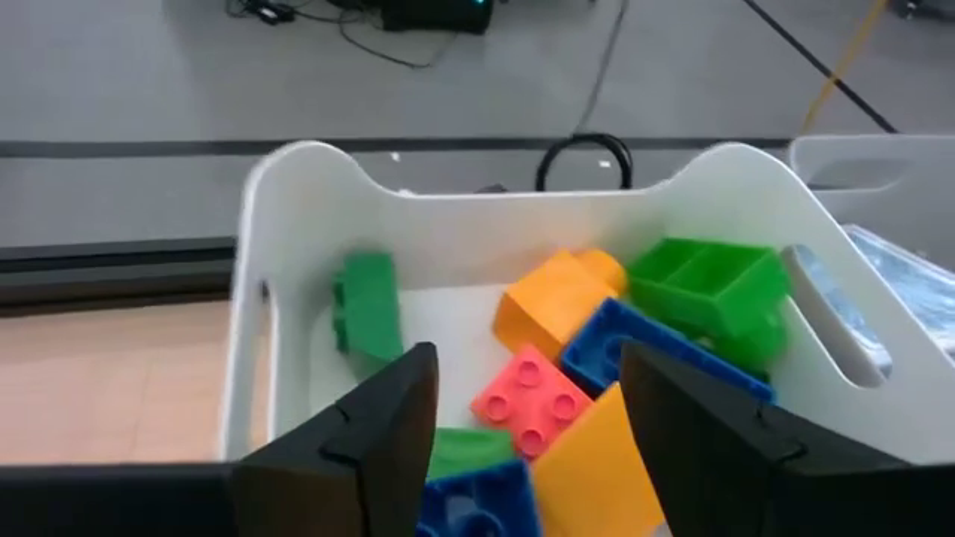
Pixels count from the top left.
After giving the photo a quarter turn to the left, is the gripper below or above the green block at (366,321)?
Above.
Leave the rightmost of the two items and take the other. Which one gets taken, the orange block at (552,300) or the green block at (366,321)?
The green block.
